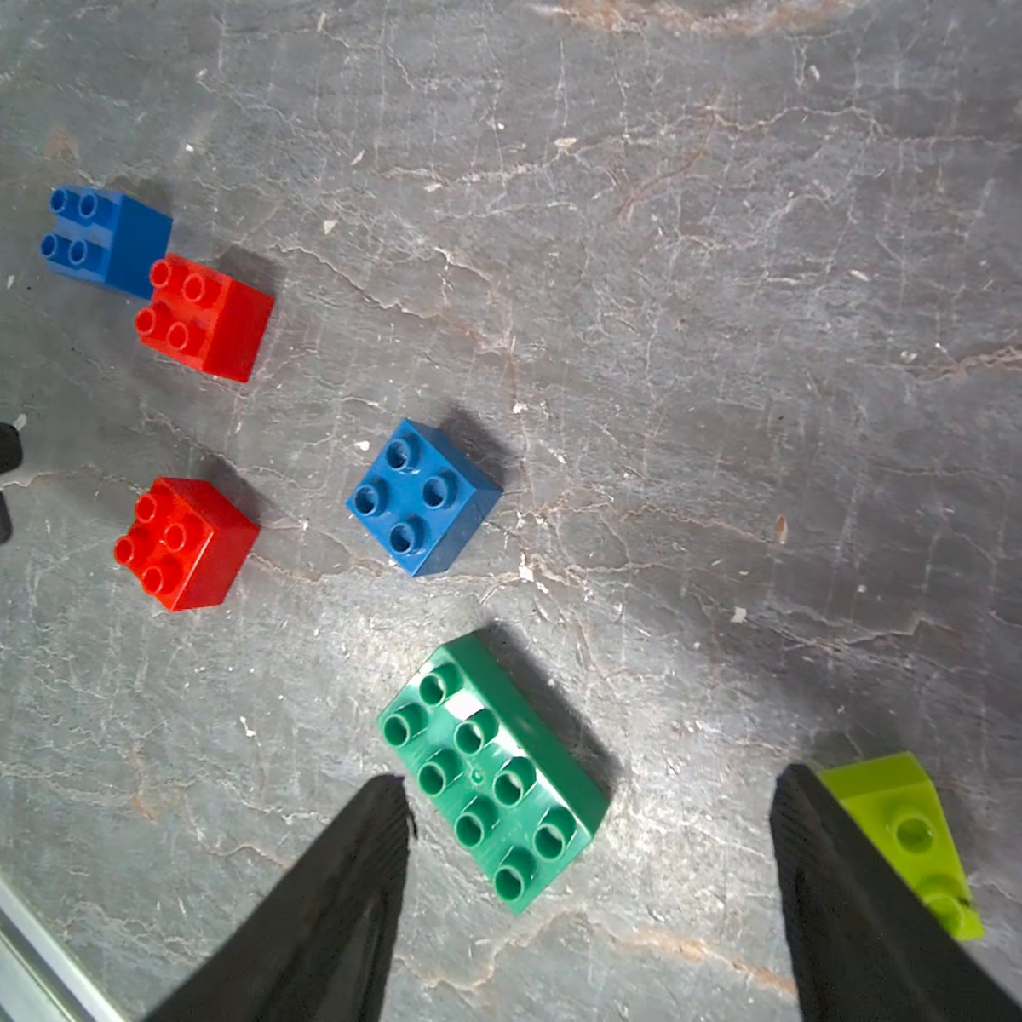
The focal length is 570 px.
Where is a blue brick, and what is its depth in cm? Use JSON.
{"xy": [422, 498], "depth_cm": 16.4}
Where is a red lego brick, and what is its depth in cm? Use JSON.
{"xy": [184, 548], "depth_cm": 19.3}
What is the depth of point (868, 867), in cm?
7.2
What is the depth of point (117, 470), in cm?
22.8
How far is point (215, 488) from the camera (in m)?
0.213
